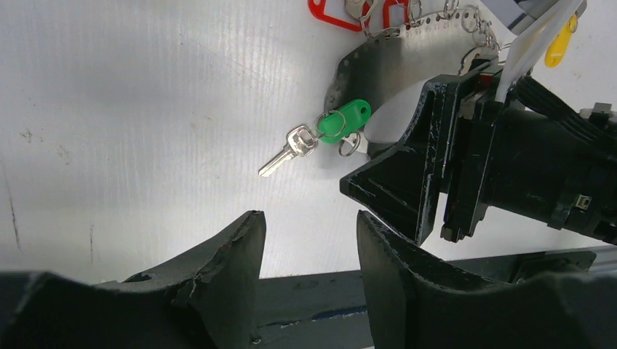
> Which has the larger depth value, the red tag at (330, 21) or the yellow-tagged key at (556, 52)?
The yellow-tagged key
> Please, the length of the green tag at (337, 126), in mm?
Roughly 44 millimeters
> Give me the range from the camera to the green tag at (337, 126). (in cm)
Roughly 24.9 centimeters
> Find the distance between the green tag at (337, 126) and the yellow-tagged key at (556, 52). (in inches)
Roughly 9.5 inches
